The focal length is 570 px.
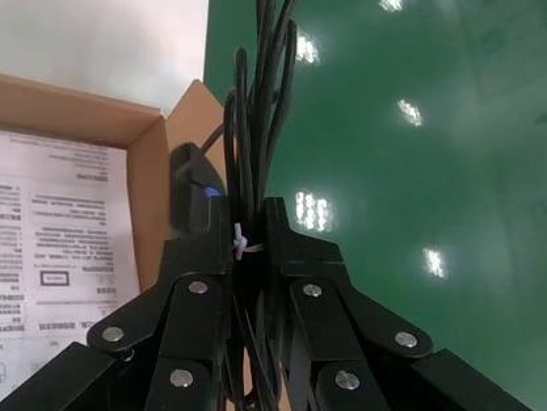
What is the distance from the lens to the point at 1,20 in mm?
386

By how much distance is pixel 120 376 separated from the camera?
0.310 ft

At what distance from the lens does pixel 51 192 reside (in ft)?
1.20

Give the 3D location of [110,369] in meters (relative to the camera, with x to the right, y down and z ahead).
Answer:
(-0.027, 0.027, 0.091)

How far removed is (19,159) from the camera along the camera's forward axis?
0.36 m

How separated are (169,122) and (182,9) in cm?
16.3

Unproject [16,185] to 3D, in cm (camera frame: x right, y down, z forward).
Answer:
(-16.4, -1.3, 35.0)

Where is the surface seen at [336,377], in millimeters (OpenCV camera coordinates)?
(10, 27, 92)

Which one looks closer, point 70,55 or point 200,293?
point 200,293

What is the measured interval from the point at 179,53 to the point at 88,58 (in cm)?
9.0

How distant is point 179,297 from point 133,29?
15.76 inches

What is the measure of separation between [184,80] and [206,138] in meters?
0.08

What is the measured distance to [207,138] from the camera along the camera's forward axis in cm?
42.4

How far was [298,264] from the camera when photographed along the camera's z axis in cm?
12.5

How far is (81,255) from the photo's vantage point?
364 millimetres

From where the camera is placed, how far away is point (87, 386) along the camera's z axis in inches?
3.38

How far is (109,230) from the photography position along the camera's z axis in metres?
0.38

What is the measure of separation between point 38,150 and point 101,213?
59 millimetres
